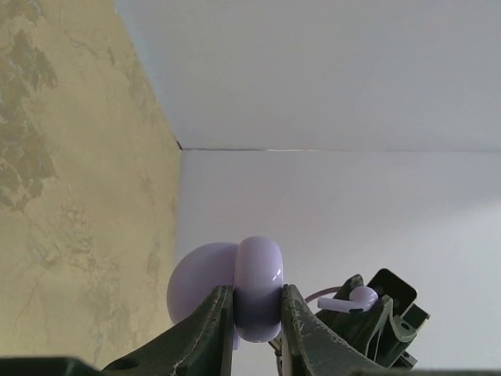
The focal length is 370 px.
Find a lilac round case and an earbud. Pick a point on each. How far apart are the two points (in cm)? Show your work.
Lilac round case: pixel (258, 272), depth ~ 14.1 cm
Earbud: pixel (363, 297), depth ~ 19.7 cm
Offset in the image plane ~ 5.7 cm
Depth offset = 19.7 - 14.1 = 5.6 cm
Straight-line distance = sqrt(offset in the image plane**2 + depth offset**2) = sqrt(5.7**2 + 5.6**2) = 8.0 cm
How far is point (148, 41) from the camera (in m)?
0.57
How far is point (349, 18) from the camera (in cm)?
54.8
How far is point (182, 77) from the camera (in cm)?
66.3
